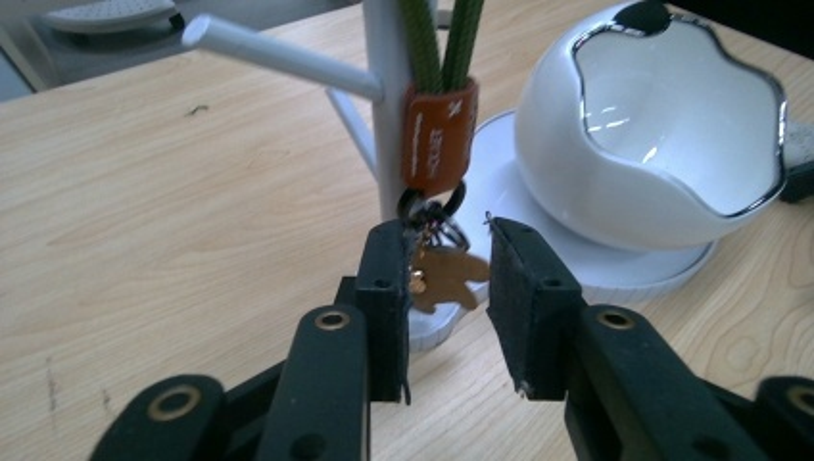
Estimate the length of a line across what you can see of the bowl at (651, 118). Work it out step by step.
Real size ≈ 12.0 cm
Opposite edges: (546, 55), (752, 218)
Size in the image = √((752 − 546)² + (218 − 55)²) = 263 px
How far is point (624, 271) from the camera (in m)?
0.230
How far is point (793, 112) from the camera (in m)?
0.358
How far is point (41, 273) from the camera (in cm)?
23.4
